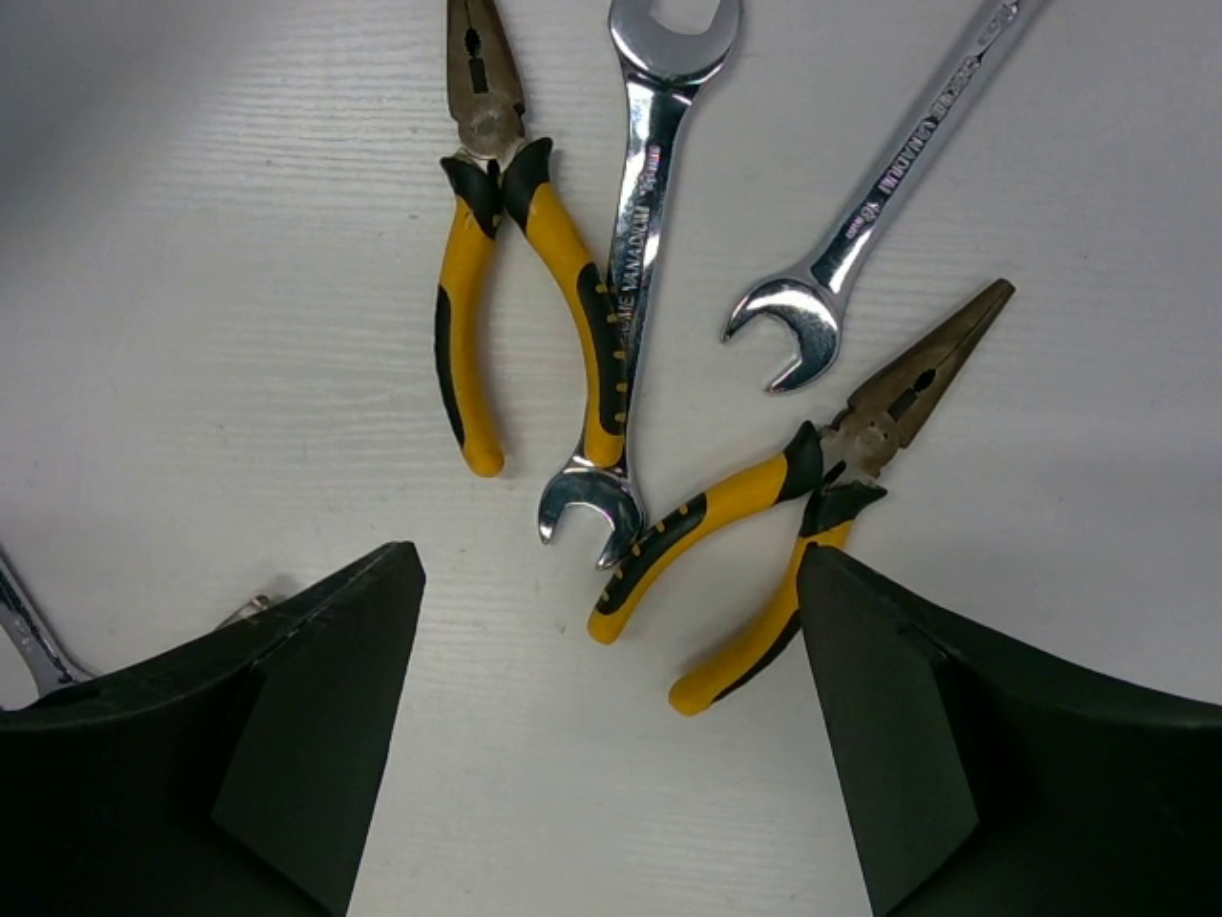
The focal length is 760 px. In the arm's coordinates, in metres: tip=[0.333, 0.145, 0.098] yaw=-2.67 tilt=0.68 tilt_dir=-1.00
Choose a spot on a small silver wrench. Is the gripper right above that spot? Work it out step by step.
Small silver wrench: pixel (663, 65)
Where the gripper would land: (630, 469)
Error right in the picture ≈ 0.009 m
Error up in the picture ≈ 0.119 m
Picture right, in the arm's axes = (cos(yaw), sin(yaw)) = (cos(-2.67), sin(-2.67)) = (-0.891, -0.454)
Picture up, in the arm's axes = (-sin(yaw), cos(yaw)) = (0.454, -0.891)
Move = error right · picture right + error up · picture up = 0.009 · (-0.891, -0.454) + 0.119 · (0.454, -0.891) = (0.046, -0.110) m
Target = tip + move = (0.333, 0.145) + (0.046, -0.110) = (0.379, 0.035) m
Distance to move = √(0.046² + (-0.110)²) = 0.119 m
Lined up (within 0.02 m)? 0.119 ≥ 0.02, so no
